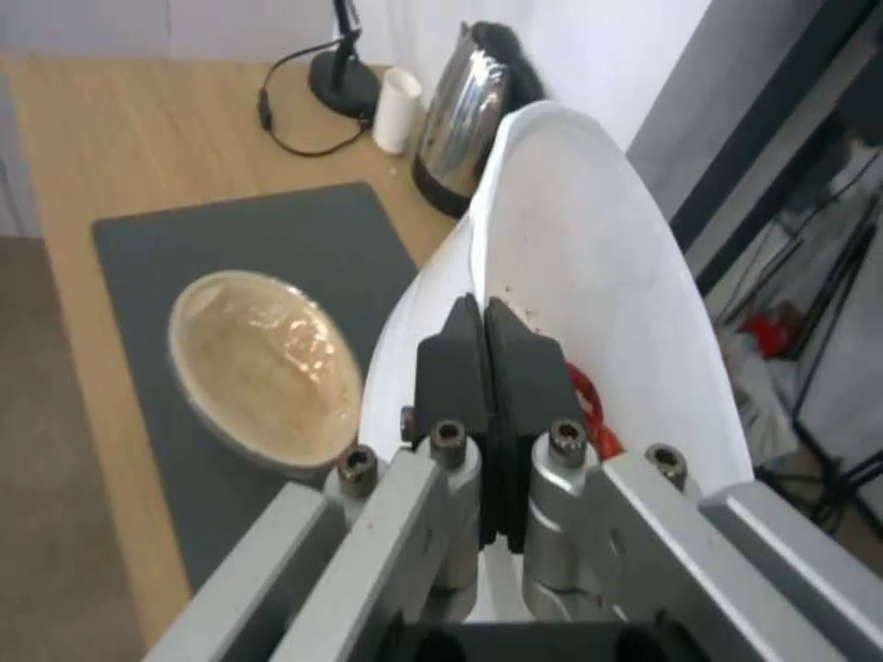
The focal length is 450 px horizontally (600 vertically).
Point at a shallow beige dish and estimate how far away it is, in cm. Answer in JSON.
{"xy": [265, 366], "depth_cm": 49.2}
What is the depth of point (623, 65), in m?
0.66
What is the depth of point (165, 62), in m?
0.73
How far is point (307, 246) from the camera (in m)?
0.64
